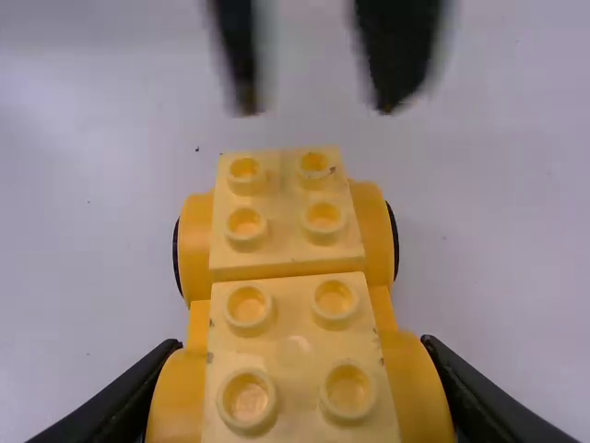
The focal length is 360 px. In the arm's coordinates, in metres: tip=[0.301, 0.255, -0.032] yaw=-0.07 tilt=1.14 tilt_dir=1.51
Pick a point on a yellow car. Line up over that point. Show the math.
Yellow car: pixel (292, 354)
Spot straight below the gripper: (298, 358)
Gap right in the picture ≈ 0.000 m
Gap up in the picture ≈ -0.011 m
Picture right, in the arm's axes = (cos(yaw), sin(yaw)) = (cos(-0.07), sin(-0.07)) = (0.998, -0.070)
Picture up, in the arm's axes = (-sin(yaw), cos(yaw)) = (0.070, 0.998)
Move = gap right × picture right + gap up × picture up = 0.000 × (0.998, -0.070) + (-0.011) × (0.070, 0.998) = (-0.001, -0.011) m
New position = tip + move = (0.301, 0.255) + (-0.001, -0.011) = (0.300, 0.244) m
Length of the move = √((-0.001)² + (-0.011)²) = 0.011 m
Lined up before moving (within 0.02 m)? 0.011 < 0.02, so yes
